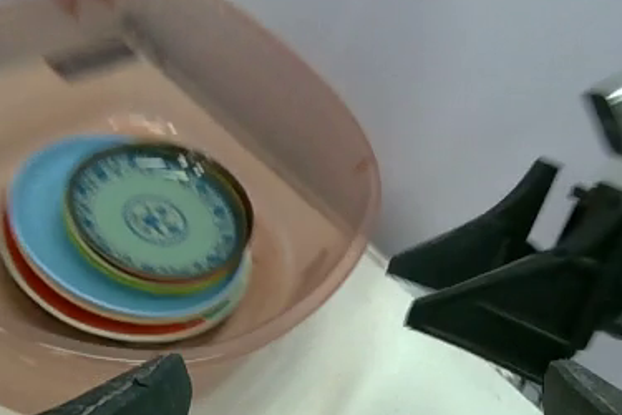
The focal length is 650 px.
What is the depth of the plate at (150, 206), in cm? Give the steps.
True size ≈ 15.2 cm
Opposite edges: (67, 212), (246, 212)
Apparent size = 246 - 67 = 179 px
Distance from the camera = focal length · true size / apparent size = 650 · 15.2 / 179 = 55.2 cm
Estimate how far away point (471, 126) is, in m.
0.691
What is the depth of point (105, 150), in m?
0.566
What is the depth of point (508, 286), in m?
0.314
